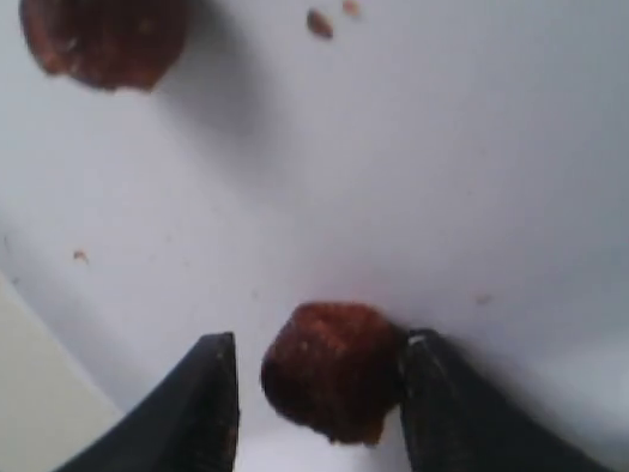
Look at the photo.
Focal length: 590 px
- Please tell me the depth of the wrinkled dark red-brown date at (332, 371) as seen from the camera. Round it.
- 12 cm
